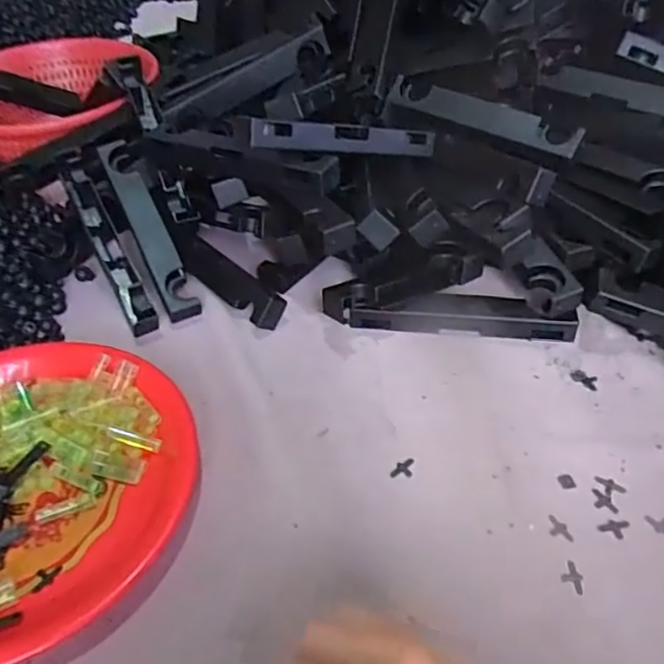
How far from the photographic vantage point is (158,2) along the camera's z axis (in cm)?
136.3

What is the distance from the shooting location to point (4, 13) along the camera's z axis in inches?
42.09

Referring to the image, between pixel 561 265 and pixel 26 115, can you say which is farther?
pixel 26 115

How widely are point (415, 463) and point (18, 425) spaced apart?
0.305 metres

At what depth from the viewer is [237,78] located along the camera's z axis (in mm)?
681

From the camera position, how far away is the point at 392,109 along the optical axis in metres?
0.648

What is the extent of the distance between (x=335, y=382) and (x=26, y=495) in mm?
247

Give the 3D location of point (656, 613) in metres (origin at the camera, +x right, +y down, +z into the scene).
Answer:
(0.199, 0.172, 0.394)

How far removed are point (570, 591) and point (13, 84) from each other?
85.0 cm

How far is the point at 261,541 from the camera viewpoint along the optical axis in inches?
16.83

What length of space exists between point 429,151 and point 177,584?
0.439 metres

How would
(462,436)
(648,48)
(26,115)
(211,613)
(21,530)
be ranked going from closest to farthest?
1. (211,613)
2. (21,530)
3. (462,436)
4. (648,48)
5. (26,115)

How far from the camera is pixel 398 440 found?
0.494 m

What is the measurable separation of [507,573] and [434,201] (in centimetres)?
31.7

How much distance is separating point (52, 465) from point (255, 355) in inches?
7.17

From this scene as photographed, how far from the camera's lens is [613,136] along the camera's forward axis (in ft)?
1.970

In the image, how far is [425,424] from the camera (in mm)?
505

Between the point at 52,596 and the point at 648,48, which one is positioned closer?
the point at 52,596

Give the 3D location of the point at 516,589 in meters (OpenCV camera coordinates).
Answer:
(0.116, 0.163, 0.407)

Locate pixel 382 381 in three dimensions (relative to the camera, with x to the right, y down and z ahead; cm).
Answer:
(4.2, 4.1, 54.0)

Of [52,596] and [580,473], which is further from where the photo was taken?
[580,473]

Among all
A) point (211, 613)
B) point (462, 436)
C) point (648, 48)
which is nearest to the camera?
point (211, 613)

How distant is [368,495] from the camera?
459mm
